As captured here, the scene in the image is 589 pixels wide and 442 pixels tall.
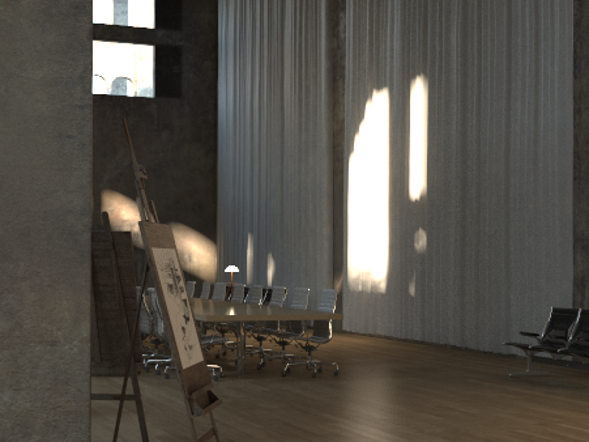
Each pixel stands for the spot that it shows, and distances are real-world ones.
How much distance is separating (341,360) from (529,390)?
4270 millimetres

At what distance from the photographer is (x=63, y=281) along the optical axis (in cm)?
595

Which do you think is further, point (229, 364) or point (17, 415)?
point (229, 364)

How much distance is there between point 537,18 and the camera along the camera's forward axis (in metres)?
15.5

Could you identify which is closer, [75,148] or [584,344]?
[75,148]

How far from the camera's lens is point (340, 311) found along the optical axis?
2238 cm

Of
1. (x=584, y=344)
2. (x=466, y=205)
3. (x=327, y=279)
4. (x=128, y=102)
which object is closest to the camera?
(x=584, y=344)

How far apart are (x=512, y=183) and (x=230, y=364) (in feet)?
15.3

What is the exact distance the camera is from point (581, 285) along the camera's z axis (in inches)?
574

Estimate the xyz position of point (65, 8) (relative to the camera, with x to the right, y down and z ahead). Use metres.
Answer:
(-1.15, -1.07, 6.01)

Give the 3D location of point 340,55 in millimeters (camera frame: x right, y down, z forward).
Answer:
(910, -3224, 22660)

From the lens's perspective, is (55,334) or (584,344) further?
(584,344)

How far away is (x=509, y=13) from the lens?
16.2 meters

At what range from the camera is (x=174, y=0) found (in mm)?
30600

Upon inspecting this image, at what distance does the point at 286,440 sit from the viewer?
337 inches

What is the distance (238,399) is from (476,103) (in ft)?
24.7

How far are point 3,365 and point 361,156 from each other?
51.1 ft

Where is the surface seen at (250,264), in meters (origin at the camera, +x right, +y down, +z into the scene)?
(-1.03, 1.04, 27.19)

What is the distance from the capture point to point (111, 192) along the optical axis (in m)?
29.9

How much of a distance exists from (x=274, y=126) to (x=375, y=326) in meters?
7.00

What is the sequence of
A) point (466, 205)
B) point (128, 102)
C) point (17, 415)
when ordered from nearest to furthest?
point (17, 415) → point (466, 205) → point (128, 102)

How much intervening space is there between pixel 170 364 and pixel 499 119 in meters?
5.78

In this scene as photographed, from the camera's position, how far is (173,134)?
30460mm
